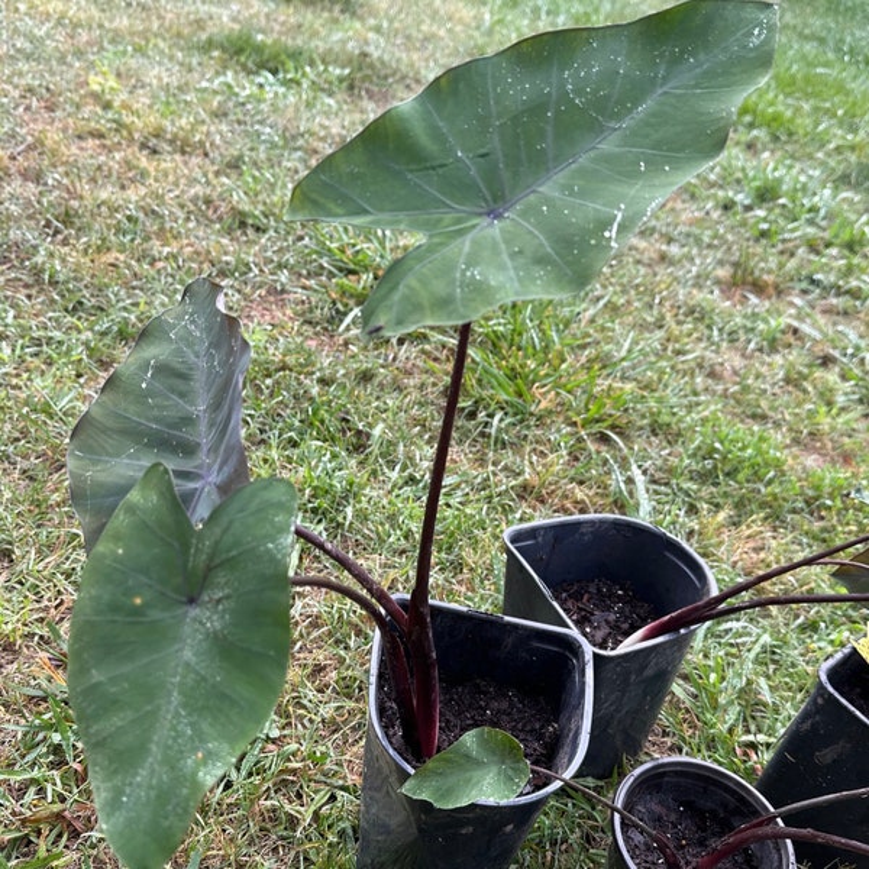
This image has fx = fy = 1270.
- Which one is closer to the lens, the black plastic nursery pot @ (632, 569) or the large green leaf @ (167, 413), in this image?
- The large green leaf.
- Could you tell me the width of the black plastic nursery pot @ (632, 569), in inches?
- 6.6 in.
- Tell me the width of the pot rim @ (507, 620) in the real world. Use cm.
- 15.7 cm.
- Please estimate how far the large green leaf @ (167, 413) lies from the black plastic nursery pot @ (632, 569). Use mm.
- 446 mm.
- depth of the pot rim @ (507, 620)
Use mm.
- 908 mm.
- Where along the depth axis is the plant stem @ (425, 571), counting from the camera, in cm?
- 80.1 cm.
